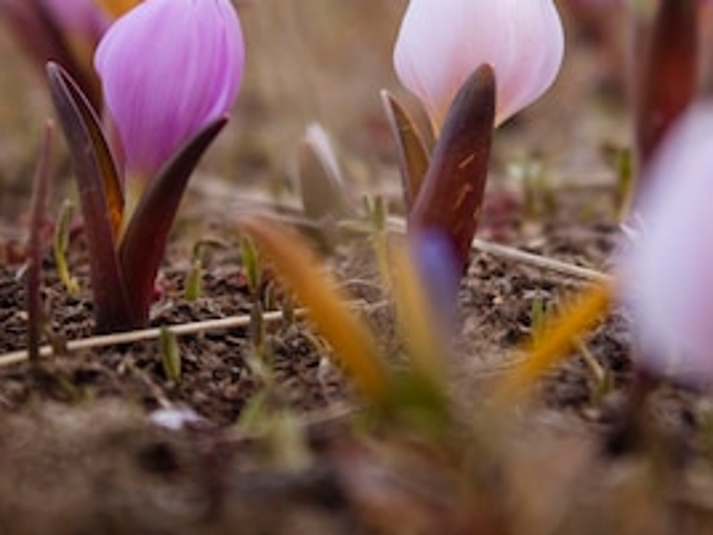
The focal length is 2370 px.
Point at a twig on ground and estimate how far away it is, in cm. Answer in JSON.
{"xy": [105, 342], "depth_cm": 33.4}
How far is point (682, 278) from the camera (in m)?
0.25
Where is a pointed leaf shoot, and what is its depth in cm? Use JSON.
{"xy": [94, 195], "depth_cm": 33.4}
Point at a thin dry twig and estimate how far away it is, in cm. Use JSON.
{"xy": [400, 227], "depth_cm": 37.8}
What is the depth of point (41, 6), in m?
0.45
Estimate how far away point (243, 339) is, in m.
0.34
